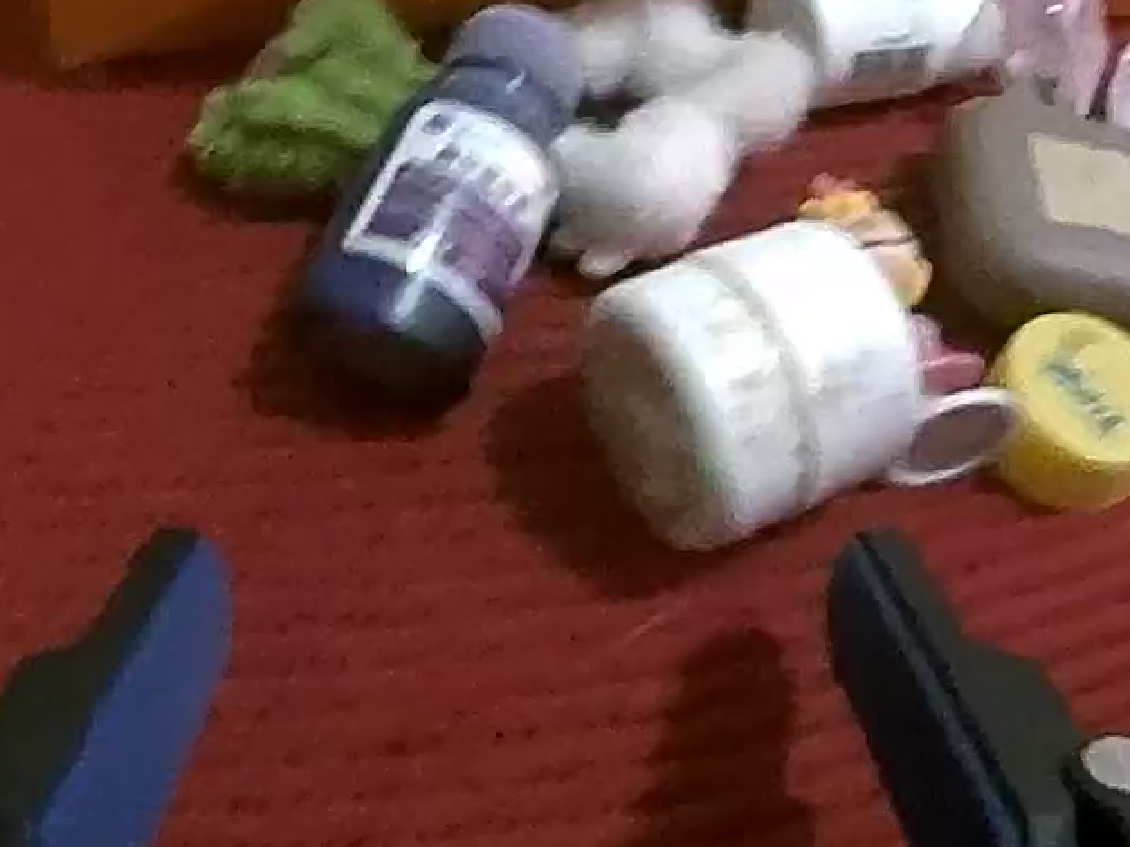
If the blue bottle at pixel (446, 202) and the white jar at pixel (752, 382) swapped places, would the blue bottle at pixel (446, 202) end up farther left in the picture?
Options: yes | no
no
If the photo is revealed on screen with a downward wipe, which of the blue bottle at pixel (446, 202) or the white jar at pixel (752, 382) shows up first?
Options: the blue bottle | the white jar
the blue bottle
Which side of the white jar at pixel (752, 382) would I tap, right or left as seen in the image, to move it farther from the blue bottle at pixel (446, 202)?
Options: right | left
left
